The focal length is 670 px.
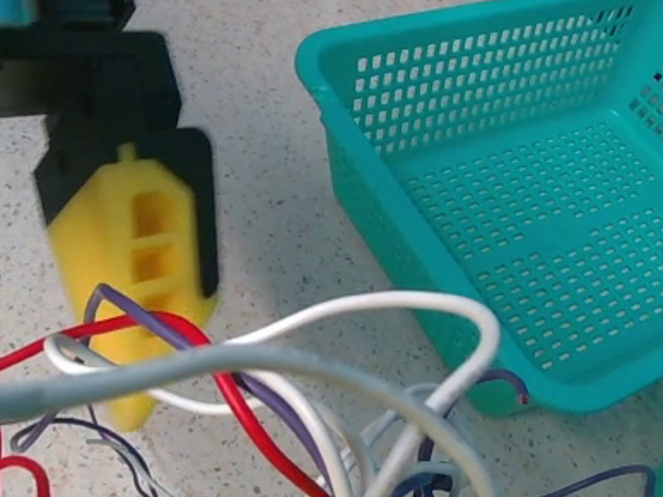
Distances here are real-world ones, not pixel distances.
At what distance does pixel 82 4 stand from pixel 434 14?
331 millimetres

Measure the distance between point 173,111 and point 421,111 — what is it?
0.34 meters

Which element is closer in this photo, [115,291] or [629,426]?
[115,291]

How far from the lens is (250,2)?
23.12 inches

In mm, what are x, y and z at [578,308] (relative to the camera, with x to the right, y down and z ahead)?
(166, 40, 444)

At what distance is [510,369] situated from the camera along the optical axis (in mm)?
286

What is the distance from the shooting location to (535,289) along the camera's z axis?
0.45 metres

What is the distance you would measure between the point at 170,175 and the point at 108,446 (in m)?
0.24

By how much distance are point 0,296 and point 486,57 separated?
34.8cm

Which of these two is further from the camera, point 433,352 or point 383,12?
point 383,12

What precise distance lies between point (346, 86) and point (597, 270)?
0.22 metres

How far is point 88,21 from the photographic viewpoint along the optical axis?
0.471ft

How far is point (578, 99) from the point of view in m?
0.56

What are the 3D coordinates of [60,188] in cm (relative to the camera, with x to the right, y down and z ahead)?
(-6.6, -1.4, 16.6)

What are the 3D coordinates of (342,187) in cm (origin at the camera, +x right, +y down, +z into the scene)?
(0.7, -3.9, 43.5)

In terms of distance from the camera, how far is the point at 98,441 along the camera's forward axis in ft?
1.10

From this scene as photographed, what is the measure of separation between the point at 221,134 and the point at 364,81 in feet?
0.39

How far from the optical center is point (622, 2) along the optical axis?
1.711 feet

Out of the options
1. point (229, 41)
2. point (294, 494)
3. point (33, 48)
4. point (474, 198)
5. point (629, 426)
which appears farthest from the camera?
point (229, 41)

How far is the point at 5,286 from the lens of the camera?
0.38m

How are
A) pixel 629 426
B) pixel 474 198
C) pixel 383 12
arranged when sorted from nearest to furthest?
pixel 629 426, pixel 474 198, pixel 383 12

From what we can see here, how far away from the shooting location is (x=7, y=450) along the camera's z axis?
1.077 feet

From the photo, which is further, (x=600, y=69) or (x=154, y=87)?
(x=600, y=69)
